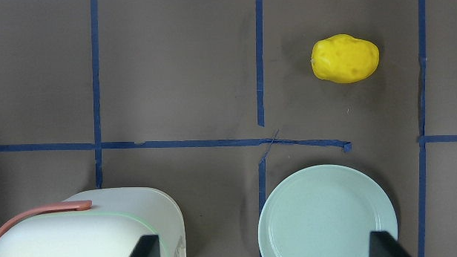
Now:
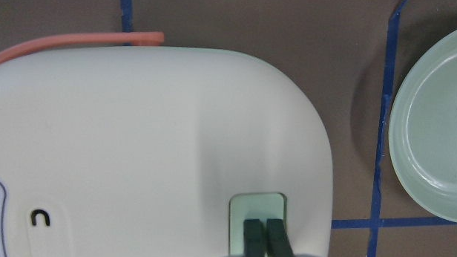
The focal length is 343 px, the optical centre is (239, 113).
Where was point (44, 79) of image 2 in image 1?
[38, 230]
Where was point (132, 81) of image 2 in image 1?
[75, 231]
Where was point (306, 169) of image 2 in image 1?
out of view
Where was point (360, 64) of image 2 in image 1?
[242, 191]
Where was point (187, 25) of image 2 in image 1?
[134, 168]
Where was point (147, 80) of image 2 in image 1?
[81, 231]
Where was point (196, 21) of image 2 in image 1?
[139, 166]
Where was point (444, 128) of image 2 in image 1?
[301, 233]
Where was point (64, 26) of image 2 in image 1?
[62, 170]
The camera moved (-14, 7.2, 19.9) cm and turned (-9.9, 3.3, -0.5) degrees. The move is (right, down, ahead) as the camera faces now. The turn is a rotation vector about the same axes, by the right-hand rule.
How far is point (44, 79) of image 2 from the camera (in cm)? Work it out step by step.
Same point in image 1: (38, 230)
Lens distortion: small
Corrected for the turn = (38, 230) rotated by (9.9, -3.3, 0.5) degrees = (19, 168)
Parallax in y = 168 − 79 = 89 px
Pixels from centre = 168 − 113 = 55 px
Depth = (focal length × move down − pixels from centre × move ahead) ÷ parallax = (343 × 7.2 − 55 × 19.9) ÷ 89 = (2469.6 − 1094.5) ÷ 89 = 1375.1 ÷ 89 = 15.5 cm
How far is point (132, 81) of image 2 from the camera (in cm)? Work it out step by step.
Same point in image 1: (75, 231)
Lens distortion: small
Corrected for the turn = (75, 231) rotated by (9.9, -3.3, 0.5) degrees = (57, 169)
Parallax in y = 169 − 81 = 88 px
Pixels from centre = 169 − 113 = 56 px
Depth = (focal length × move down − pixels from centre × move ahead) ÷ parallax = (343 × 7.2 − 56 × 19.9) ÷ 88 = (2469.6 − 1114.4) ÷ 88 = 1355.2 ÷ 88 = 15.4 cm
